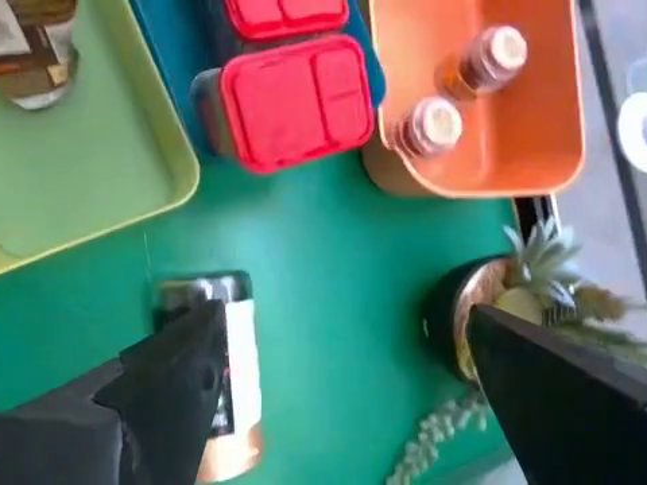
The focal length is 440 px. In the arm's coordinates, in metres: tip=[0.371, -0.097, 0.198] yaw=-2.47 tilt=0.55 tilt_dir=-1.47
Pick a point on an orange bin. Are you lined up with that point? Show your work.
Orange bin: at (549, 121)
Where the gripper would land: (247, 302)
Offset right in the image ≈ 0.225 m
Offset up in the image ≈ 0.133 m
Image right, in the arm's axes = (cos(yaw), sin(yaw)) = (cos(-2.47), sin(-2.47)) = (-0.783, -0.622)
Image up, in the arm's axes = (-sin(yaw), cos(yaw)) = (0.622, -0.783)
Move = offset right · image right + offset up · image up = 0.225 · (-0.783, -0.622) + 0.133 · (0.622, -0.783) = (-0.093, -0.244) m
Goal = tip + move = (0.371, -0.097) + (-0.093, -0.244) = (0.278, -0.341) m
Distance to move = √((-0.093)² + (-0.244)²) = 0.261 m
Lined up (within 0.02 m)? 0.261 ≥ 0.02, so no
